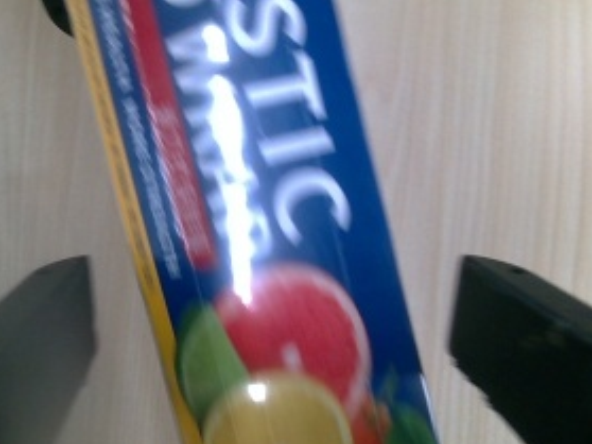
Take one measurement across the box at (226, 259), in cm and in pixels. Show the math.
Actual size: about 4.6 cm
Endpoints: (141, 281), (384, 221)
Apparent size = sqrt((384 - 141)^2 + (281 - 221)^2) = 250 px
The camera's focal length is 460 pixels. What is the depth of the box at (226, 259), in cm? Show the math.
Depth = focal length * actual size / apparent size = 460 * 4.6 / 250 = 8.5 cm
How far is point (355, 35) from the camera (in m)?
0.231
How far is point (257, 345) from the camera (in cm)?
8.3
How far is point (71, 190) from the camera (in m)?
0.211
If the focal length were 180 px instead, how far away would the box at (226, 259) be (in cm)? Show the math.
Depth = focal length * actual size / apparent size = 180 * 4.6 / 250 = 3.3 cm
